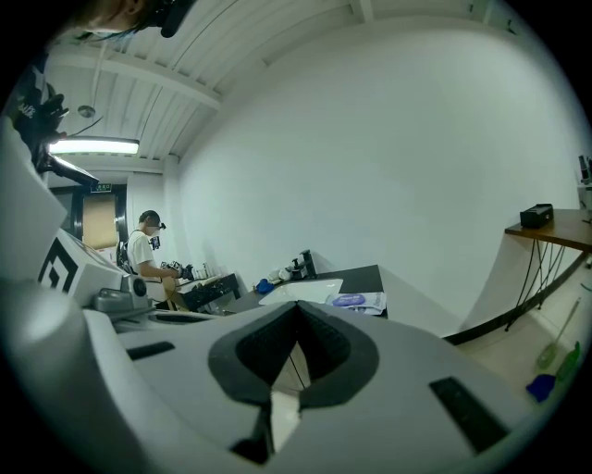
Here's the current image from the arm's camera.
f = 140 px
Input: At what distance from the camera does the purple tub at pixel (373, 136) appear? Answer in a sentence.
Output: I don't see any purple tub in this image.
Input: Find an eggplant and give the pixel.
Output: I can't find the eggplant in this picture.
Input: Point to any pack, then give the depth in centimeters.
Output: (356, 301), 39.9 cm
